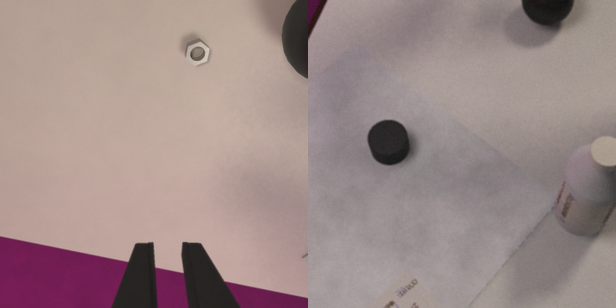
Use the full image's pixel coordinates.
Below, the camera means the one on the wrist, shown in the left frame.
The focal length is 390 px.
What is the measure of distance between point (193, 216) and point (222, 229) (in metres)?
0.035

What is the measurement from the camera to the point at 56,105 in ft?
1.046

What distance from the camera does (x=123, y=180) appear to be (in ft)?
1.193

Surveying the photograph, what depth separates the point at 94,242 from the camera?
0.407 m

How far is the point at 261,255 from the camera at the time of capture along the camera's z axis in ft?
1.390

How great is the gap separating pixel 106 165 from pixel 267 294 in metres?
0.742

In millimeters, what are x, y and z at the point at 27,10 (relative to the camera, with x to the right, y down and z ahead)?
(-91, -103, 277)

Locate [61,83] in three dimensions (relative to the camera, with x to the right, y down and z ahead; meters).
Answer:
(-0.074, -0.056, 0.308)

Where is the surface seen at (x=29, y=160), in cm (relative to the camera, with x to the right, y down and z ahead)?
(-11.2, 0.6, 34.8)

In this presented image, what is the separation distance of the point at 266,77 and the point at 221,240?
17.9cm

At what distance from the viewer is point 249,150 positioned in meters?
0.349

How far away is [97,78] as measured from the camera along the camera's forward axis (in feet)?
1.007

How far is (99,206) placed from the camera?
380mm

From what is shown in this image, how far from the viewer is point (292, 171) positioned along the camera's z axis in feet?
1.195

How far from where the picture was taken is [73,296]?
2.541 ft
